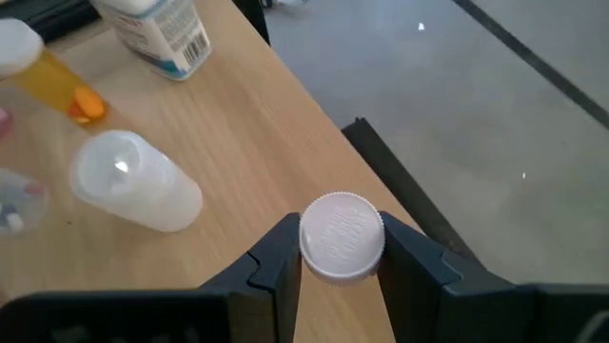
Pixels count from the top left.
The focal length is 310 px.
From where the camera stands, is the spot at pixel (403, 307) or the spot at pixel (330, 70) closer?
The spot at pixel (403, 307)
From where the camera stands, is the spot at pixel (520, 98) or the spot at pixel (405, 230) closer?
The spot at pixel (405, 230)
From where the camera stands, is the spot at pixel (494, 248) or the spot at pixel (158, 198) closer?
The spot at pixel (158, 198)
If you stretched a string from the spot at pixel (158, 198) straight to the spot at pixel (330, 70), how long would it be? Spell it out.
Fifty-three inches
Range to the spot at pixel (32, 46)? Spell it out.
Six inches
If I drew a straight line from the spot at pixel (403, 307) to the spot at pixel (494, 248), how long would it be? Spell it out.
Forty-nine inches
